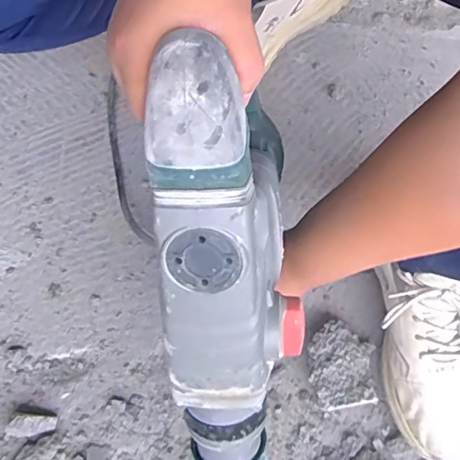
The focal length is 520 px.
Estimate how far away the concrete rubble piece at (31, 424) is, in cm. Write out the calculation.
Edge pixels: (6, 425), (55, 428)
True size ≈ 4.8 cm
Size in the image = √((55 − 6)² + (428 − 425)²) = 49 px
Depth = focal length × true size ÷ size in the image = 520 × 4.8 ÷ 49 = 50.9 cm
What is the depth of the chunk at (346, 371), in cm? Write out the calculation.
Edge pixels: (334, 318), (334, 412)
True size ≈ 9.9 cm
Size in the image = 412 − 318 = 94 px
Depth = focal length × true size ÷ size in the image = 520 × 9.9 ÷ 94 = 54.8 cm
